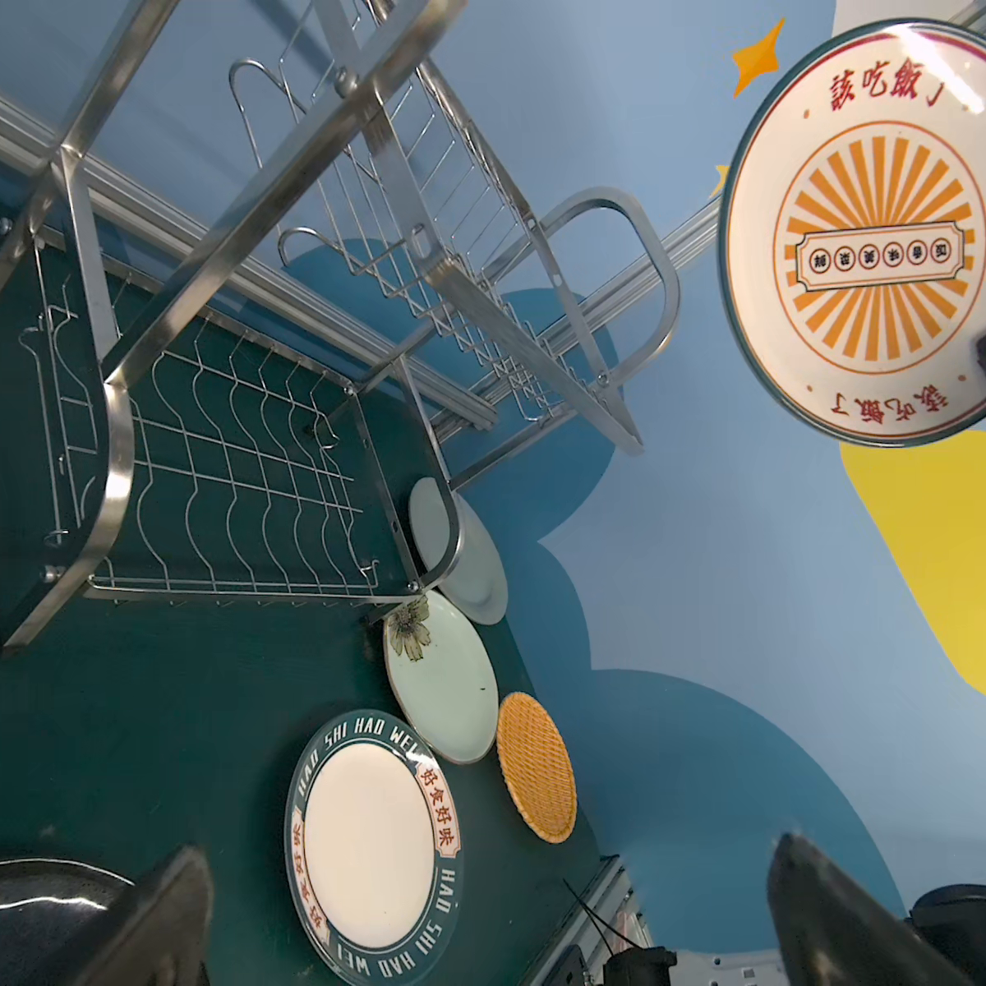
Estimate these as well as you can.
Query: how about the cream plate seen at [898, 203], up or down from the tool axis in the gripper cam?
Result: Looks like up.
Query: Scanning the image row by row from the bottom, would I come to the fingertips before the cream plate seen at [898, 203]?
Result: Yes.
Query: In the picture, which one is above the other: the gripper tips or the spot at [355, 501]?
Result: In the picture, the spot at [355, 501] is above the gripper tips.
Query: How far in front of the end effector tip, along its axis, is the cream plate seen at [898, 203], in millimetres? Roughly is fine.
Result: Roughly 268 millimetres ahead of the tips.
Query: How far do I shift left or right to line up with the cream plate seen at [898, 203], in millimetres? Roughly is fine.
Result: 214 millimetres right or so.
